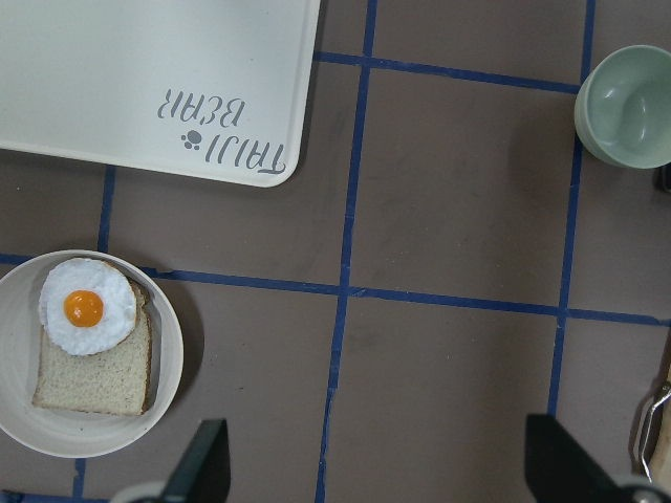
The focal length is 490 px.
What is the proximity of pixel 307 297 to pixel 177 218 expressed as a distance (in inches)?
6.05

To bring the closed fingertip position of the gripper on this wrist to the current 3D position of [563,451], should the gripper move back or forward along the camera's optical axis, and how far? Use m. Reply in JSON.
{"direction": "back", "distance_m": 0.039}

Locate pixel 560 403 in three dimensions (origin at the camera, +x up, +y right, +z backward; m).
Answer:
(-0.164, 0.239, -0.524)

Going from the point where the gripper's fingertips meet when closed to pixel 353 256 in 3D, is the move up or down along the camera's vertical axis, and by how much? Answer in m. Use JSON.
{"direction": "up", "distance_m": 0.053}

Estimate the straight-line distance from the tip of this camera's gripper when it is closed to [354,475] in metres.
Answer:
0.39

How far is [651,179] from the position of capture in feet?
1.73

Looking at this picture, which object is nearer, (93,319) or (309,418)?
(93,319)

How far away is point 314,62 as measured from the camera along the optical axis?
0.50 metres

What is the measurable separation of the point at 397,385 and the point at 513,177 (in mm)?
250

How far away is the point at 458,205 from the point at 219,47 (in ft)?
0.96

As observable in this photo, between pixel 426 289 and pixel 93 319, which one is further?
pixel 426 289

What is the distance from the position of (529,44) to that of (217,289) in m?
0.42

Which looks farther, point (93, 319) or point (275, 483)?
point (275, 483)

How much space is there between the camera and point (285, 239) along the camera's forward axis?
0.50 m

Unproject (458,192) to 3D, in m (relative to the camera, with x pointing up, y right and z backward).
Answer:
(0.062, 0.127, -0.512)

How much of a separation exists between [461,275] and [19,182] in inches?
17.98

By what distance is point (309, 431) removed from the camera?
1.659 ft

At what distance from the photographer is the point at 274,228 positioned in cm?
49.9

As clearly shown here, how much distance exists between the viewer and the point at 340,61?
1.644 feet

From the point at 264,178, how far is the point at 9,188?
25.1cm

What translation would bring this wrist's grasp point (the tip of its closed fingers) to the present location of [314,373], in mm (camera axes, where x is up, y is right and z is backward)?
(-69, -36, -345)

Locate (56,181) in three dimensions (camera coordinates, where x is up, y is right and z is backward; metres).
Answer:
(0.069, -0.280, -0.483)

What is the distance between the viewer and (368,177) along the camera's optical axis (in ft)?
1.66

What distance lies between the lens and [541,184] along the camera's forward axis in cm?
51.8

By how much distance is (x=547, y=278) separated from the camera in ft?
1.71
